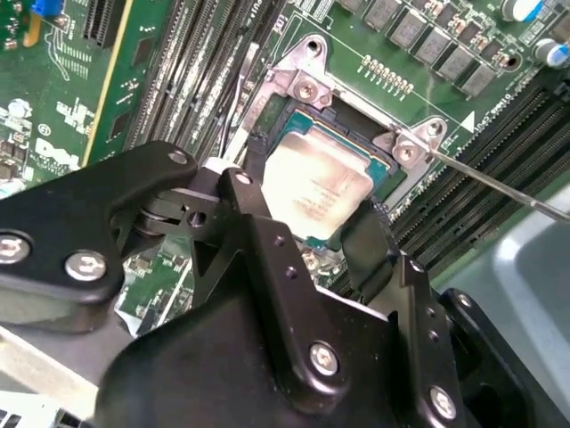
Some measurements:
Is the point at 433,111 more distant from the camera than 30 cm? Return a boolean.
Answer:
False
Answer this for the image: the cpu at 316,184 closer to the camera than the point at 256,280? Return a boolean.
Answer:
False
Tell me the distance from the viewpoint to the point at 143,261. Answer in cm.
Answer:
Depth: 19.3 cm.
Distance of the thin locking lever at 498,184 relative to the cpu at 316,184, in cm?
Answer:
7.5 cm or so.
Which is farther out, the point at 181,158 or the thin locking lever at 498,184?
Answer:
The farther one is the thin locking lever at 498,184.
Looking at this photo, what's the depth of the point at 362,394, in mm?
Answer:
Approximately 68 mm.
